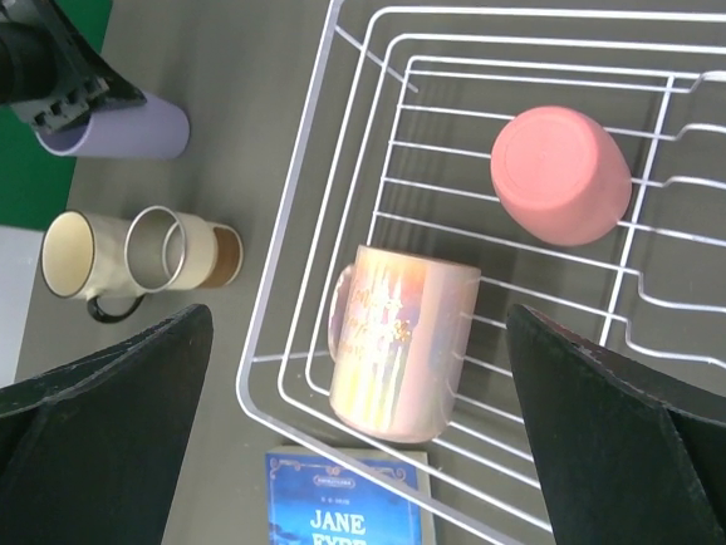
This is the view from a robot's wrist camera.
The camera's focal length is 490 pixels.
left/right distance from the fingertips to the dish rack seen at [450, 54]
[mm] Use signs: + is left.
-72
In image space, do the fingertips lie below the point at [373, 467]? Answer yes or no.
No.
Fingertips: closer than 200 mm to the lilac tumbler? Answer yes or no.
No.
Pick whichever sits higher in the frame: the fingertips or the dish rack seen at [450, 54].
The dish rack seen at [450, 54].
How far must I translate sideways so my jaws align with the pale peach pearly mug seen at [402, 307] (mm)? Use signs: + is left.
-24
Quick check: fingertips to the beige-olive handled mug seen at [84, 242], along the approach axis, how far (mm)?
238
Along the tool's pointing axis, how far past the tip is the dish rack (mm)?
309
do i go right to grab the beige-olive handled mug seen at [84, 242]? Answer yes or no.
No.
